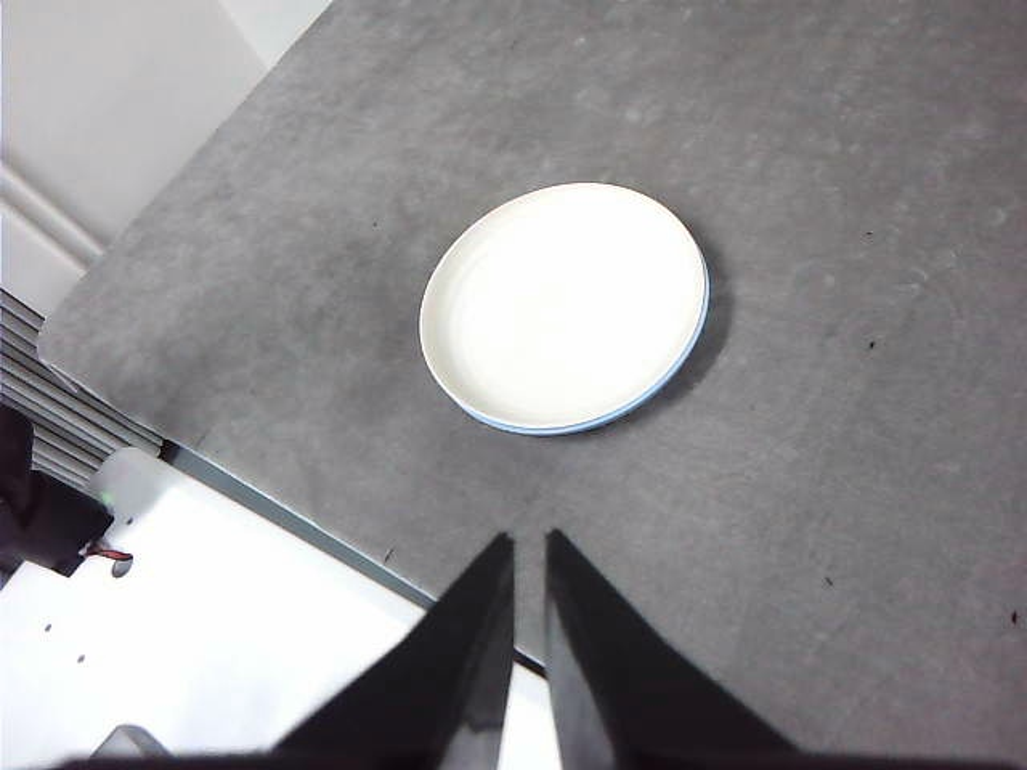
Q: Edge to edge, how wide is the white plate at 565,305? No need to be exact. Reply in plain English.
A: Probably around 200 millimeters.
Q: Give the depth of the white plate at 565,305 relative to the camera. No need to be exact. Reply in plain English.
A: 521 millimeters, roughly.
